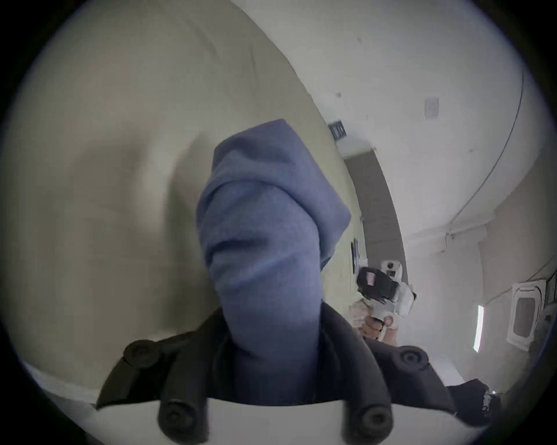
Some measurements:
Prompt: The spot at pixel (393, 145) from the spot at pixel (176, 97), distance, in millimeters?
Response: Close to 1742 mm.

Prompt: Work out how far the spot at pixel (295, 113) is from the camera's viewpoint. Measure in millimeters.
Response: Estimated at 353 mm.

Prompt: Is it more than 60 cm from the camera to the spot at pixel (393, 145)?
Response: Yep

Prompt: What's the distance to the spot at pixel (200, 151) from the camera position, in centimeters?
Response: The spot at pixel (200, 151) sits about 11.1 cm away.

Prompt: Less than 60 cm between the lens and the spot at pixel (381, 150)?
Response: Nope

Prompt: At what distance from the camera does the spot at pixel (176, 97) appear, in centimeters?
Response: Approximately 9.0 cm.

